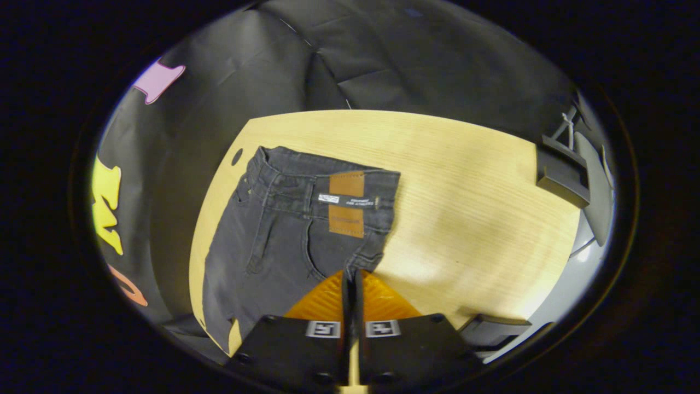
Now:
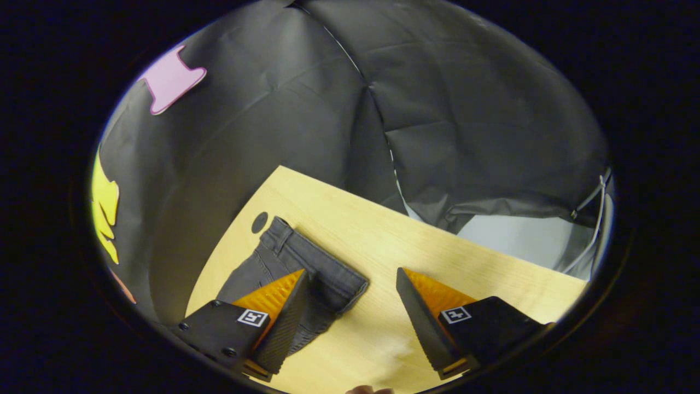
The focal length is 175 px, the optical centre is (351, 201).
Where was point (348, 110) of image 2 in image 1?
[299, 71]
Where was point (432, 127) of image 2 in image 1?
[376, 75]
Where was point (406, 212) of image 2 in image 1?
hidden
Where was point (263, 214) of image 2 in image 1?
[240, 150]
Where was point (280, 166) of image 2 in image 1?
[250, 119]
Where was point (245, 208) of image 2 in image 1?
[226, 157]
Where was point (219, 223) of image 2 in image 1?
[207, 174]
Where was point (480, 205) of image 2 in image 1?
hidden
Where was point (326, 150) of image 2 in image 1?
[285, 103]
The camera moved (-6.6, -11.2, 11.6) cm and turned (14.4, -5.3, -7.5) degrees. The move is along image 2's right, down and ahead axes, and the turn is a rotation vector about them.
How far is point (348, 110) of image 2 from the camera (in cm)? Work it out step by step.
Same point in image 1: (299, 71)
Lens distortion: too large to triangulate
Estimated depth ≈ 45.7 cm
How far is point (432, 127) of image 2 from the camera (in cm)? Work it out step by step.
Same point in image 1: (376, 75)
Lens distortion: too large to triangulate
Estimated depth ≈ 52.4 cm
